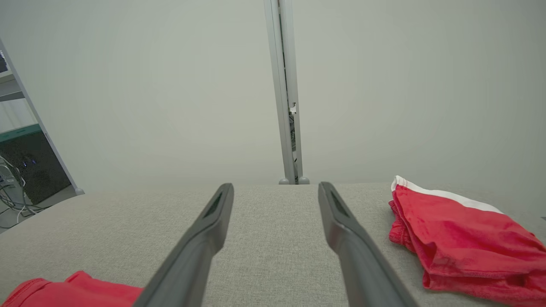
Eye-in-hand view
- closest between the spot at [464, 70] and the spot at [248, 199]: the spot at [248, 199]
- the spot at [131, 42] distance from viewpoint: 65.7 cm
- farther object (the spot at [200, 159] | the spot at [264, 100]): the spot at [200, 159]
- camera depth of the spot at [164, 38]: 64.1 cm
